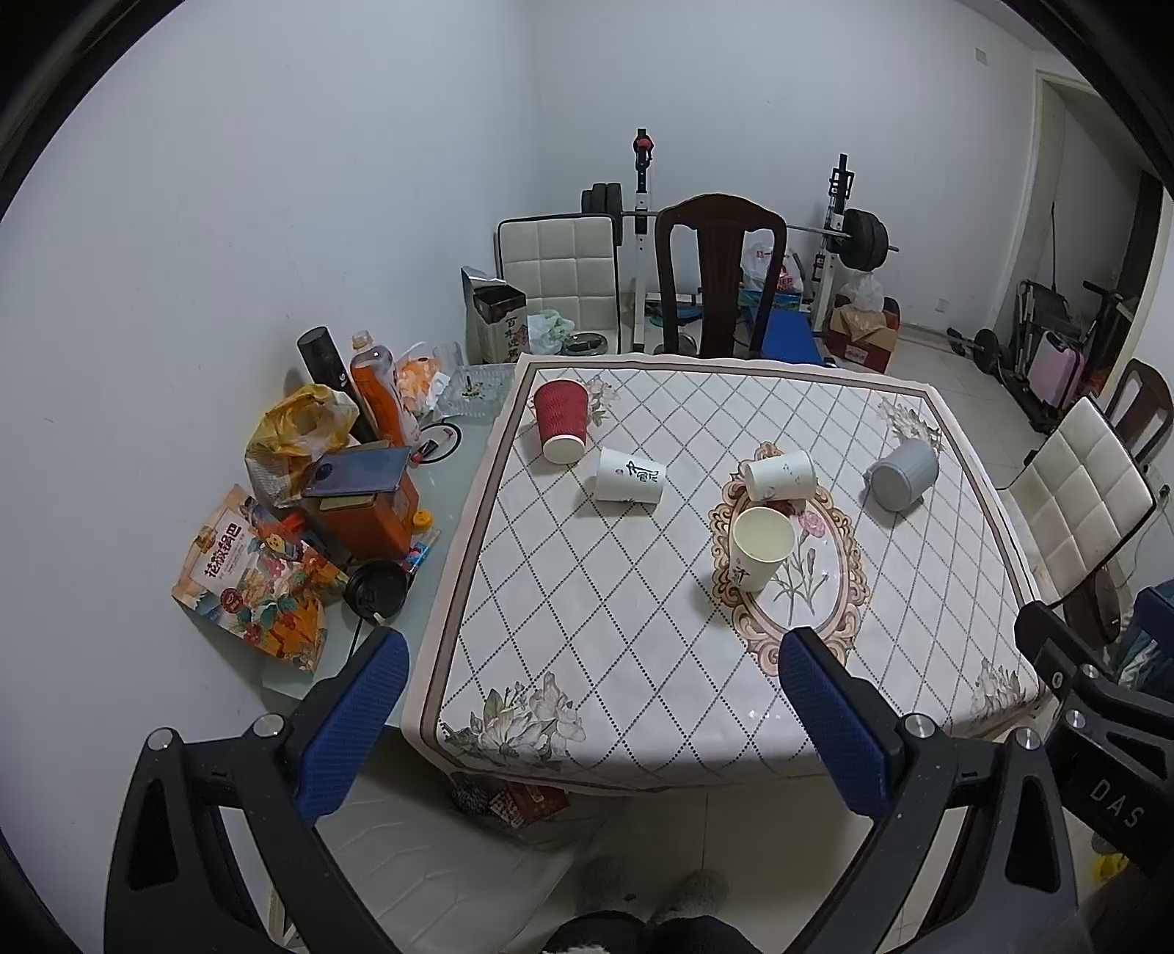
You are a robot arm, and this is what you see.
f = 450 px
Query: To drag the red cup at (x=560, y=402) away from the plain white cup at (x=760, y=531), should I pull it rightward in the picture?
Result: No
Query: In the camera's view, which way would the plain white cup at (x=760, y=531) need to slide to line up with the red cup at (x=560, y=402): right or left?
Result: Left
